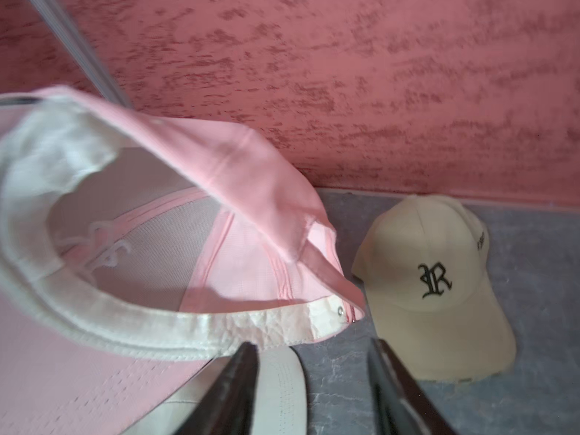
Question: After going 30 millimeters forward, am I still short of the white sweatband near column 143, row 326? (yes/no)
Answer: yes

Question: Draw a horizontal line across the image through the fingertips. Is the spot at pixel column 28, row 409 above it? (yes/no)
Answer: no

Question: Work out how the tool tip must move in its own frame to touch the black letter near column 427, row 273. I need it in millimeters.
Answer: right 152 millimeters, down 122 millimeters and forward 198 millimeters

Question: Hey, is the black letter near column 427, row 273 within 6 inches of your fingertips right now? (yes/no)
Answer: no

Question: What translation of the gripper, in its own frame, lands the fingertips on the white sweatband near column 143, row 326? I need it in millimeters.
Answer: left 112 millimeters, down 49 millimeters and forward 54 millimeters

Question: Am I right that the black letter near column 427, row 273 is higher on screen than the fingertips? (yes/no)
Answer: yes

